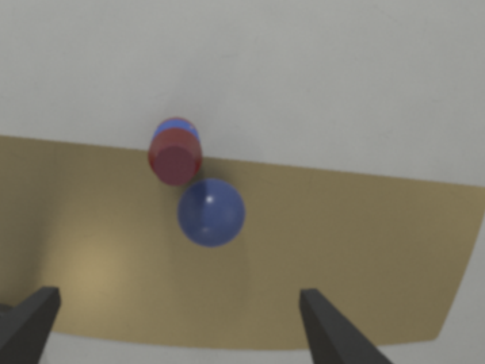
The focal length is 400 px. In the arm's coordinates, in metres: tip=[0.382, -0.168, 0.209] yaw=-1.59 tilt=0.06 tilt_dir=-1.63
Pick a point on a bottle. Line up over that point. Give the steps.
Bottle: pixel (175, 153)
Spot straight below the gripper: (178, 167)
Error right in the picture ≈ -0.002 m
Error up in the picture ≈ 0.010 m
Picture right, in the arm's axes = (cos(yaw), sin(yaw)) = (cos(-1.59), sin(-1.59)) = (-0.019, -1.000)
Picture up, in the arm's axes = (-sin(yaw), cos(yaw)) = (1.000, -0.019)
Move = error right * picture right + error up * picture up = -0.002 * (-0.019, -1.000) + 0.010 * (1.000, -0.019) = (0.010, 0.002) m
Target = tip + move = (0.382, -0.168) + (0.010, 0.002) = (0.392, -0.166) m
Length of the move = sqrt(0.010^2 + 0.002^2) = 0.010 m
Lined up before the move (within 0.02 m)? 0.010 < 0.02, so yes
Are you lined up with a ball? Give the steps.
Ball: pixel (210, 213)
Spot straight below the gripper: (178, 167)
Error right in the picture ≈ 0.025 m
Error up in the picture ≈ -0.051 m
Picture right, in the arm's axes = (cos(yaw), sin(yaw)) = (cos(-1.59), sin(-1.59)) = (-0.019, -1.000)
Picture up, in the arm's axes = (-sin(yaw), cos(yaw)) = (1.000, -0.019)
Move = error right * picture right + error up * picture up = 0.025 * (-0.019, -1.000) + (-0.051) * (1.000, -0.019) = (-0.051, -0.024) m
Target = tip + move = (0.382, -0.168) + (-0.051, -0.024) = (0.331, -0.192) m
Length of the move = sqrt((-0.051)^2 + (-0.024)^2) = 0.056 m
Lined up (within 0.02 m)? 0.056 >= 0.02, so no
